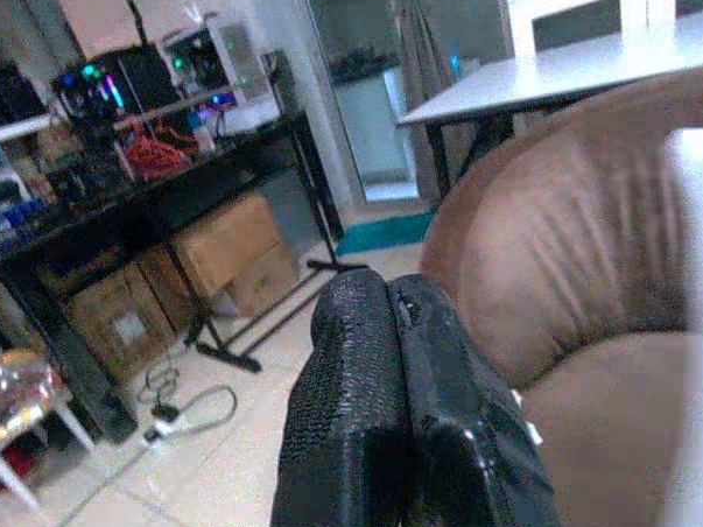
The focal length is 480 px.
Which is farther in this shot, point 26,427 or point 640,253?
point 26,427

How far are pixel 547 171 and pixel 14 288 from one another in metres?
1.326

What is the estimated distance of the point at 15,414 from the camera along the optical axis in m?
1.284

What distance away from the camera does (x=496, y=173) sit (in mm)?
742

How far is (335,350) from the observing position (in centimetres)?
6.8

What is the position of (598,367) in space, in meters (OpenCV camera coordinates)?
(0.371, 0.157, 0.709)

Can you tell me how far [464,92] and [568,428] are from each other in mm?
835

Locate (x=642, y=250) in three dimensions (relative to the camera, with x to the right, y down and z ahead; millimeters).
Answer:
(439, -20, 709)

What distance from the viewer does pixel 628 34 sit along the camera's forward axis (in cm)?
121.4

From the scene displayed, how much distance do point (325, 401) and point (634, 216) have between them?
0.778 meters

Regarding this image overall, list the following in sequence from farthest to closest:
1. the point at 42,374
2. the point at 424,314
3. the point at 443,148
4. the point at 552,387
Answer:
1. the point at 42,374
2. the point at 443,148
3. the point at 552,387
4. the point at 424,314

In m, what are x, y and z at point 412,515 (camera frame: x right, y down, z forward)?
(0.008, 0.033, 0.062)

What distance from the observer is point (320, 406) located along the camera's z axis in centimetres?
6.3

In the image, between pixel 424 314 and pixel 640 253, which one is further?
pixel 640 253

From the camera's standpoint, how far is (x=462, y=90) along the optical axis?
1.206m

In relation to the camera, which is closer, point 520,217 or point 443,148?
point 520,217

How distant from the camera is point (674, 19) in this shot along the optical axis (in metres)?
1.236

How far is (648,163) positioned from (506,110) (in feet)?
1.060

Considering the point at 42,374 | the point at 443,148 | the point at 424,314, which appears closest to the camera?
the point at 424,314

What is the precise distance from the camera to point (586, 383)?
0.688 m

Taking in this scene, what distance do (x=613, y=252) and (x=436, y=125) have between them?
50.5 cm

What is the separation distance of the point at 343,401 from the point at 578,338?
792 mm

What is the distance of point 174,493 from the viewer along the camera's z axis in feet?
4.057
